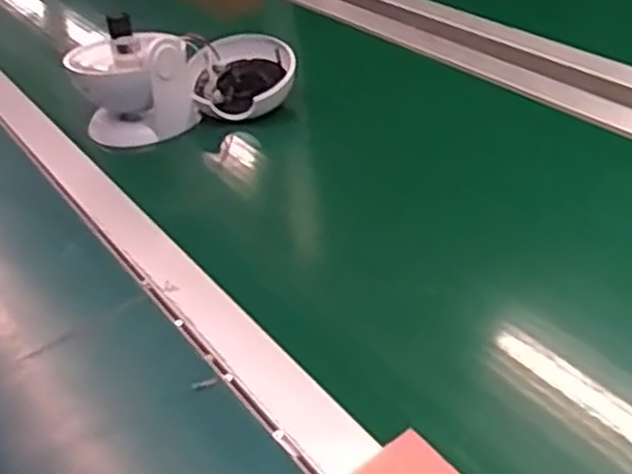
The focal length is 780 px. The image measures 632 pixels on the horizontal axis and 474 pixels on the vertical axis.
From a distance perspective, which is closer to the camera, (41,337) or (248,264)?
(41,337)

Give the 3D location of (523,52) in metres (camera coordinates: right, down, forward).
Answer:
(0.258, -0.229, 0.956)

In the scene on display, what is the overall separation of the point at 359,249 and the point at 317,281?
100mm

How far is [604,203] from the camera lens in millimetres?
1200

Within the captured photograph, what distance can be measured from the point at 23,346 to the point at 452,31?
0.65 m

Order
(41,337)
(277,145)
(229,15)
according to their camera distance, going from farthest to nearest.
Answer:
(229,15) > (277,145) > (41,337)

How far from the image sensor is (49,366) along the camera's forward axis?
0.54m

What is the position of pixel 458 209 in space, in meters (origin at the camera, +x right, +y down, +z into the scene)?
(0.213, -0.041, 1.153)

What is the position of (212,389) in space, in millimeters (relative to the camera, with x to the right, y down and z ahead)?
(-67, 98, 506)

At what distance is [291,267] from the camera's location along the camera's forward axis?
1004 millimetres

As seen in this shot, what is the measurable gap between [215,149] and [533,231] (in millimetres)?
592

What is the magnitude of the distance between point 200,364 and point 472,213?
2.388 ft

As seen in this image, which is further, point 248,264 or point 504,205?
point 504,205

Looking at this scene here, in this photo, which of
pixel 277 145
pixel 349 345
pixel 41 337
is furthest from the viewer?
pixel 349 345

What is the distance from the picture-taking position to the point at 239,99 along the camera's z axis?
0.82 meters

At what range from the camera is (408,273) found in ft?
3.68

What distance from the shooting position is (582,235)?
121.5 centimetres

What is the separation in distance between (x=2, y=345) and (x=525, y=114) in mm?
835

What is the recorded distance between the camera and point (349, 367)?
3.376ft

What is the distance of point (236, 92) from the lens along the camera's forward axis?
0.82 metres

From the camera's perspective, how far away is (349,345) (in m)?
1.03

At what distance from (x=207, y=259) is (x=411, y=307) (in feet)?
1.04

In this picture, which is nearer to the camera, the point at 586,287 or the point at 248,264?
the point at 248,264
